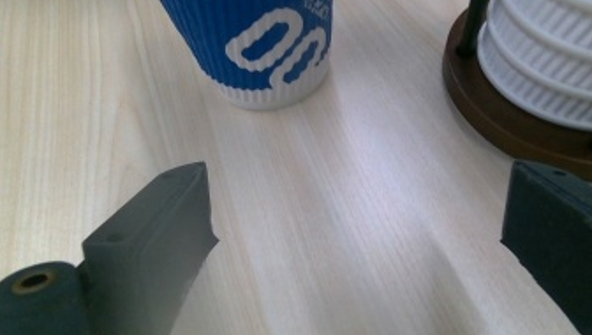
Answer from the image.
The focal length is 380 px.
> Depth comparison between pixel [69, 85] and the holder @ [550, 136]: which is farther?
Pixel [69, 85] is the farther one.
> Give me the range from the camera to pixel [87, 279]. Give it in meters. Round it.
That's 0.07m.
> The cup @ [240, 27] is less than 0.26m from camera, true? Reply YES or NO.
YES
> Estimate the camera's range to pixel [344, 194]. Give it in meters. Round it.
Close to 0.15m.
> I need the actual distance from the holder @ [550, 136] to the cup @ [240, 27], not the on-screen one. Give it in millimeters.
Around 117mm, point to point.
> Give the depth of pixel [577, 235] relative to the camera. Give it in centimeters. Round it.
7cm, roughly.
